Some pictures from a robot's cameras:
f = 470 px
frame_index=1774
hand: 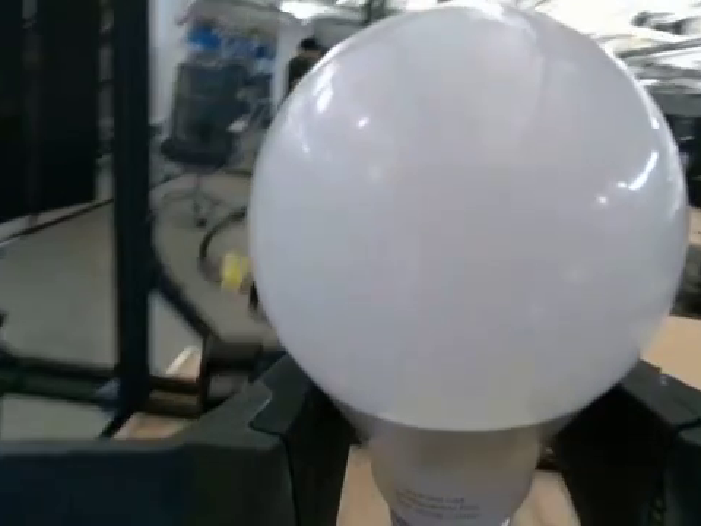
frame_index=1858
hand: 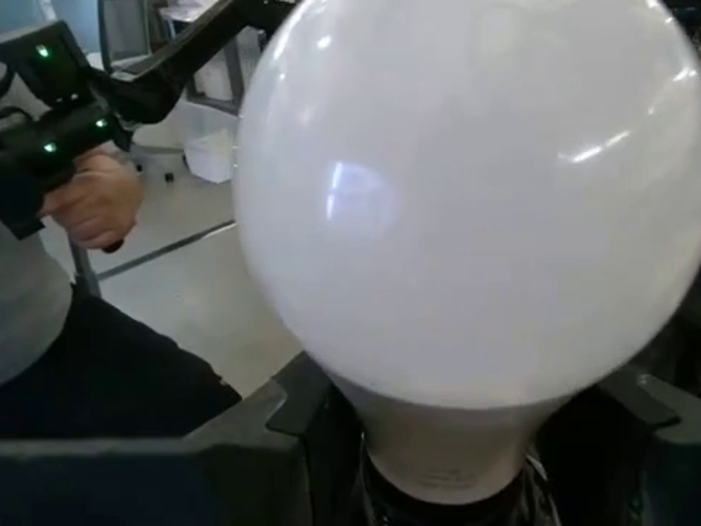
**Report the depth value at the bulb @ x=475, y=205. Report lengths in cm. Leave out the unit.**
5.0

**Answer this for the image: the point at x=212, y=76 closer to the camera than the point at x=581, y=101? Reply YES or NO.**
NO

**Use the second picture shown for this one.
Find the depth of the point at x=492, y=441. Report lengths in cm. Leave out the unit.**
6.3

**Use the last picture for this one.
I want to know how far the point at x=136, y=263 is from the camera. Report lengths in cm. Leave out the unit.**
245.3

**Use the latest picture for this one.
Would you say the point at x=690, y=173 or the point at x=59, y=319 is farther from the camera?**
point at x=59, y=319

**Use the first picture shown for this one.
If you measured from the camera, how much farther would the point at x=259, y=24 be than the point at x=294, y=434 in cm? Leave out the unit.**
421.2

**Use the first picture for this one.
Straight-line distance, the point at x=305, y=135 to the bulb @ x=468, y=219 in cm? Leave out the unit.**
2.2

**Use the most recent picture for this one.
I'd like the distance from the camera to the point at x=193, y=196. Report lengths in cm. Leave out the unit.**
317.7

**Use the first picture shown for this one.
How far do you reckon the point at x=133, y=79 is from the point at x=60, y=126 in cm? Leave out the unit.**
322.6

